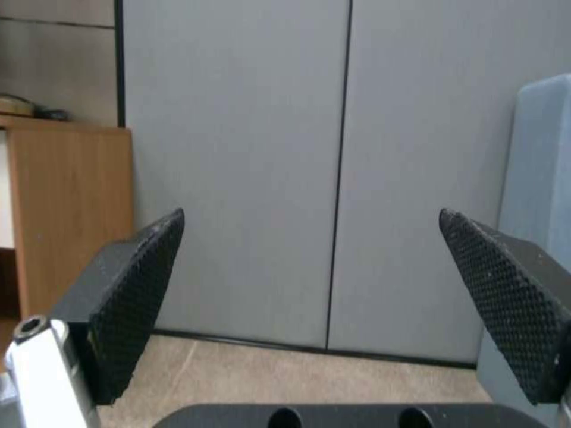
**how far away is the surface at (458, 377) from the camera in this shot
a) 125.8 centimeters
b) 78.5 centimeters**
b)

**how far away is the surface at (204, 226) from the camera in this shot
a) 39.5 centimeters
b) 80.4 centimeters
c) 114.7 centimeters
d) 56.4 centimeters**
b)

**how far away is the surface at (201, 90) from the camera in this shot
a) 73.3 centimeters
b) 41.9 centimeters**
a)

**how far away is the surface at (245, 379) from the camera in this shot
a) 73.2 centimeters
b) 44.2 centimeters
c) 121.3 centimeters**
a)

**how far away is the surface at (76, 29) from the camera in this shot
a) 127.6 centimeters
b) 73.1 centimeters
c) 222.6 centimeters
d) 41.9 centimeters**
b)

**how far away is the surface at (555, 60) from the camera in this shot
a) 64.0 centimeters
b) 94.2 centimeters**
a)

